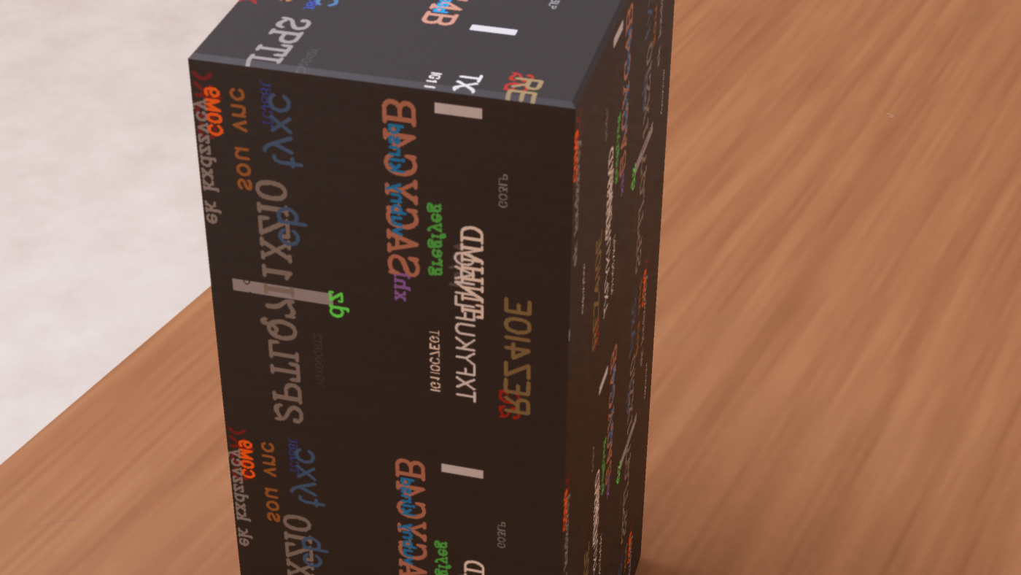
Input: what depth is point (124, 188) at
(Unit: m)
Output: 1.953
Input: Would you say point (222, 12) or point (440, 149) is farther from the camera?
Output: point (222, 12)
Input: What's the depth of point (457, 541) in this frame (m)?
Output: 0.349
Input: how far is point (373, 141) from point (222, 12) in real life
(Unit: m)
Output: 2.052
